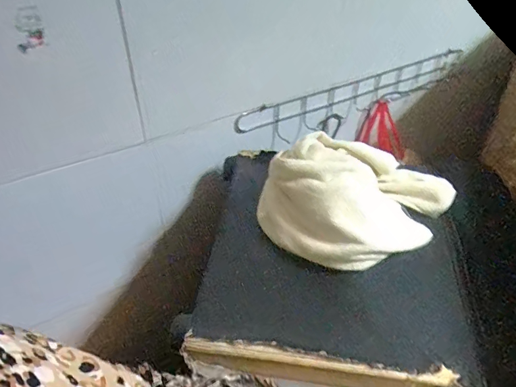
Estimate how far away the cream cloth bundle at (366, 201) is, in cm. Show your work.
Edge pixels: (268, 170), (433, 237)
Physical size ≈ 20.4 cm
Size in pixels = √((433 - 268)² + (237 - 170)²) = 178 px
Focal length ≈ 390 px
Distance from the camera = focal length × physical size / size in pixels = 390 × 20.4 / 178 = 44.7 cm
